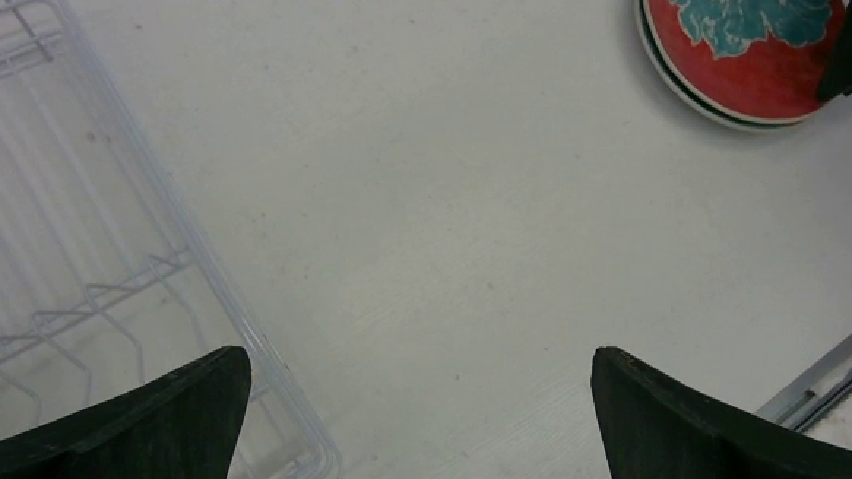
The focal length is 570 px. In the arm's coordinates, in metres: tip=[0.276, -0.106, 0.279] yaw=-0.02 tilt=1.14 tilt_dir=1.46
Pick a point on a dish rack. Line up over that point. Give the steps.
Dish rack: at (101, 288)
Where the gripper would land: (359, 409)
Offset right in the picture: about -0.184 m
Offset up in the picture: about 0.081 m
Picture right, in the arm's axes = (cos(yaw), sin(yaw)) = (cos(-0.02), sin(-0.02)) = (1.000, -0.020)
Picture up, in the arm's axes = (-sin(yaw), cos(yaw)) = (0.020, 1.000)
Move = offset right * picture right + offset up * picture up = -0.184 * (1.000, -0.020) + 0.081 * (0.020, 1.000) = (-0.182, 0.085) m
Target = tip + move = (0.276, -0.106) + (-0.182, 0.085) = (0.094, -0.021) m
Length of the move = sqrt((-0.182)^2 + 0.085^2) = 0.201 m
Lined up before moving (within 0.02 m)? 0.201 >= 0.02, so no
